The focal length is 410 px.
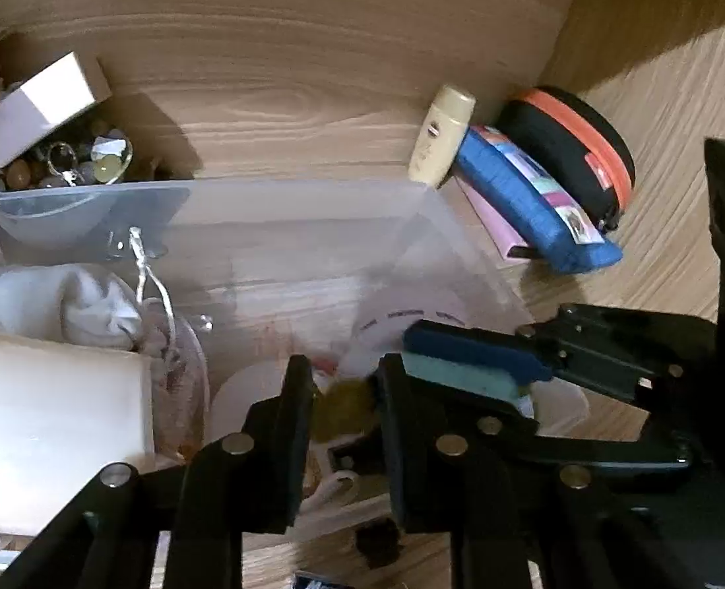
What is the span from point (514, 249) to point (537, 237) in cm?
3.1

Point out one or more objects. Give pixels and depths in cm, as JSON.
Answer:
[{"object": "white drawstring pouch", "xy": [99, 307], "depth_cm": 12.6}, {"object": "cream tube", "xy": [442, 136], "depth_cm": 33.3}, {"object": "white tub", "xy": [46, 426], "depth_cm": 6.5}, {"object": "small white box", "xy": [39, 109], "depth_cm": 14.6}, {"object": "small brown gourd charm", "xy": [346, 406], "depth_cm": 12.3}, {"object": "blue pencil case", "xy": [534, 195], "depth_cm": 30.5}]

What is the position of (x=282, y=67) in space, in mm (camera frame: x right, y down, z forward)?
(-60, -172, 270)

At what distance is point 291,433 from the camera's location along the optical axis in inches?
3.37

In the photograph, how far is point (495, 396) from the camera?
0.465ft

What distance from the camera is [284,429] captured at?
0.086 m

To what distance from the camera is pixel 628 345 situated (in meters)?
0.130

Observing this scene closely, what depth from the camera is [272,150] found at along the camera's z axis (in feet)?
1.058

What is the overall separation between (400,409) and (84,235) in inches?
6.75

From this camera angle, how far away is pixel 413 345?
0.161m

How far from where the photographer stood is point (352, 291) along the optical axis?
0.856 ft

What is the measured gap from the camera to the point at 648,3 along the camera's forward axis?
237 mm

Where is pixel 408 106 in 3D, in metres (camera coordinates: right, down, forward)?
(0.044, -0.176, 0.350)

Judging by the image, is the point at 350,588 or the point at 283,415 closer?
the point at 283,415

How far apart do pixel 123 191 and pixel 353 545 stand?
7.50 inches

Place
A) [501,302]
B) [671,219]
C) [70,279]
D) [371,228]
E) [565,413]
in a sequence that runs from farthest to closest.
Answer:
[671,219]
[371,228]
[501,302]
[565,413]
[70,279]

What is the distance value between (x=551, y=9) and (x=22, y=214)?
47.8cm

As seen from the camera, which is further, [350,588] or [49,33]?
[49,33]
